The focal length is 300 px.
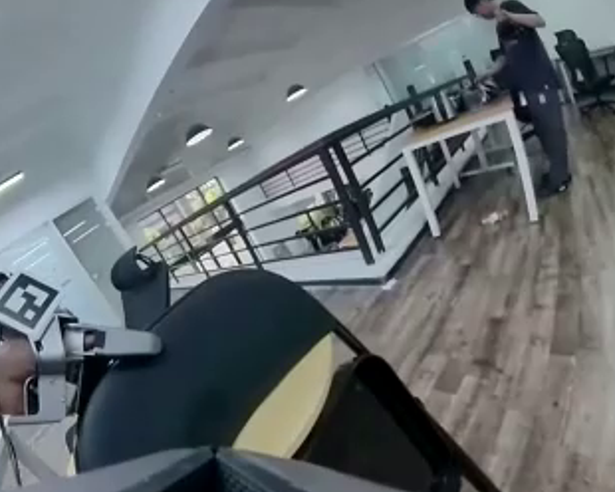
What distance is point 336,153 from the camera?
2047 millimetres

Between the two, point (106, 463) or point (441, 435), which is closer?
point (106, 463)

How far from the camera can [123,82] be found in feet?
8.426

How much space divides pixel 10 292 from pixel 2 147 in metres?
5.260

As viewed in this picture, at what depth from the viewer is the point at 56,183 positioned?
394.4 centimetres

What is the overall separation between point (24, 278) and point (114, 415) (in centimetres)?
18.0

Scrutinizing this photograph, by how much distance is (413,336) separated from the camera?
4.764 ft

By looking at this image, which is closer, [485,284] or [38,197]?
[485,284]

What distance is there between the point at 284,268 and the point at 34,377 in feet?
8.743

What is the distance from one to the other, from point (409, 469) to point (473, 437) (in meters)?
0.562

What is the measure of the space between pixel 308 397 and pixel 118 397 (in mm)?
243

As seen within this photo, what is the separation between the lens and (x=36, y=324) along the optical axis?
0.201 metres

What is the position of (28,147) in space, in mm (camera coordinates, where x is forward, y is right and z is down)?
(3474, -4309, -1855)

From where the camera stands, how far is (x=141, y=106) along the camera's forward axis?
2.638 m

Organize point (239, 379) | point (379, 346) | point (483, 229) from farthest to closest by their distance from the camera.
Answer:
point (483, 229)
point (379, 346)
point (239, 379)

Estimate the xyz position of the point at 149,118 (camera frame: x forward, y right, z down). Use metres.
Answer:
(2.866, -1.605, -1.454)

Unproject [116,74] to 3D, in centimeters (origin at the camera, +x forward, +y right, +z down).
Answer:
(255.1, -183.8, -189.5)

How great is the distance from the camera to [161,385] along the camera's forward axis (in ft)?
0.949

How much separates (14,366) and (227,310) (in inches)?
10.87

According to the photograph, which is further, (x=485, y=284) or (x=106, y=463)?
(x=485, y=284)

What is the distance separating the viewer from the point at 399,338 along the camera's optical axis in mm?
1474

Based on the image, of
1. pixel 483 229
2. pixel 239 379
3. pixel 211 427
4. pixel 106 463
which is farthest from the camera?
pixel 483 229

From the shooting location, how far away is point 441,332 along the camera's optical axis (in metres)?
1.392
